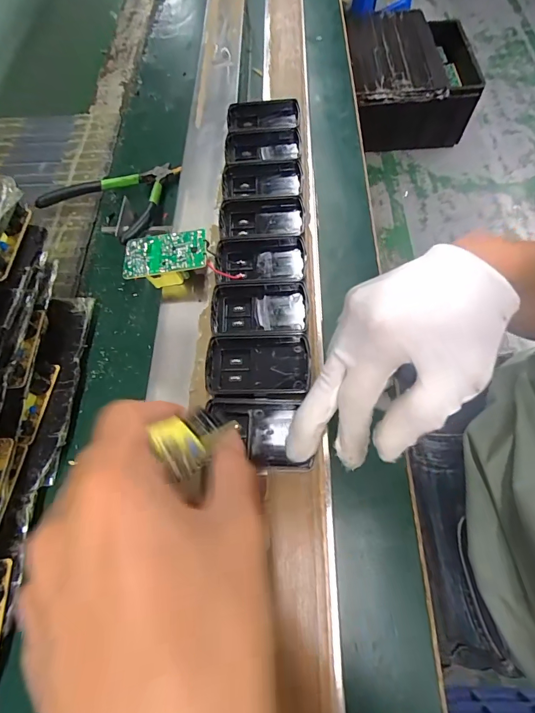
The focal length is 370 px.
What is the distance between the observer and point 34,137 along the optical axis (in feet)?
1.405

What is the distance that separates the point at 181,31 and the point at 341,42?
237mm

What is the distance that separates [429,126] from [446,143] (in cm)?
15.2

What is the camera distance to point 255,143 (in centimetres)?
34.9

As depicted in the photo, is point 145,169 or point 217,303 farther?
point 145,169

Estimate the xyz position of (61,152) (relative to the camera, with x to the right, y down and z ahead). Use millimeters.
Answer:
(-236, -236, 419)

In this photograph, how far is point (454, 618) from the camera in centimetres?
38.1

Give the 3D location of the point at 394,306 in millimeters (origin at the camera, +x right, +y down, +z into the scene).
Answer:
(67, -27, 194)

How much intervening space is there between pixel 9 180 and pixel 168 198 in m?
0.181

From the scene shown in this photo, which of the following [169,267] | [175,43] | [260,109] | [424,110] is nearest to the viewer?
[169,267]

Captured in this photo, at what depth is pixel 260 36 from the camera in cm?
48.5

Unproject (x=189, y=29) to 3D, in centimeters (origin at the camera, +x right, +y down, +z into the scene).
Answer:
(-11.4, -48.3, 52.1)

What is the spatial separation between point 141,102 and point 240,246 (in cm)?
31.8

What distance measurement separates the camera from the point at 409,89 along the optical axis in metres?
1.145

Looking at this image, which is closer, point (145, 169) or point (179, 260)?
point (179, 260)

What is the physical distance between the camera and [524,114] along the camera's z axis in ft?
4.762

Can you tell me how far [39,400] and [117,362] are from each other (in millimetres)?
63

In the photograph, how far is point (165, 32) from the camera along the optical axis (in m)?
0.517

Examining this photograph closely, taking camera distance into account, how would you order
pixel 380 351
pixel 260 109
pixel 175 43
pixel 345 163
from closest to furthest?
1. pixel 380 351
2. pixel 260 109
3. pixel 345 163
4. pixel 175 43

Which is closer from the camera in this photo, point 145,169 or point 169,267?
point 169,267

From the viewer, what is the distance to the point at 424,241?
1.247 m

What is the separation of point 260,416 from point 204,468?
7.8cm

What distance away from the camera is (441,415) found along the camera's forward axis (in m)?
0.194
